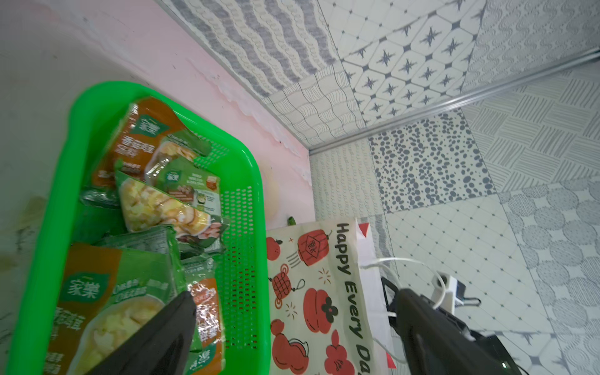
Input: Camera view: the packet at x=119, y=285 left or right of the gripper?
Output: Left.
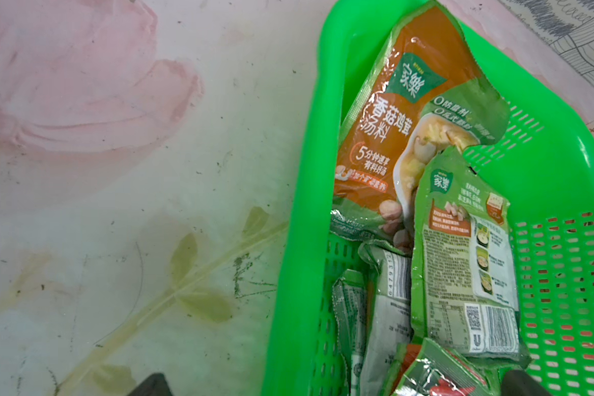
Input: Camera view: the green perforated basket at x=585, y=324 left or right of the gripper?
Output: Right.
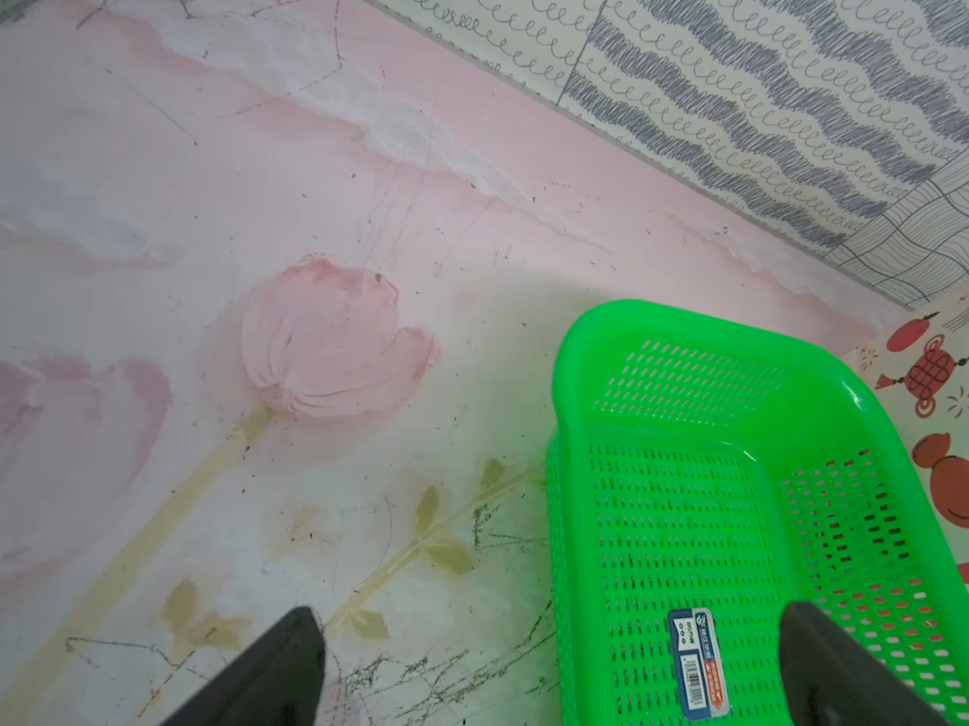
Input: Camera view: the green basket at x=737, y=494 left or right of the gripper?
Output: Right.
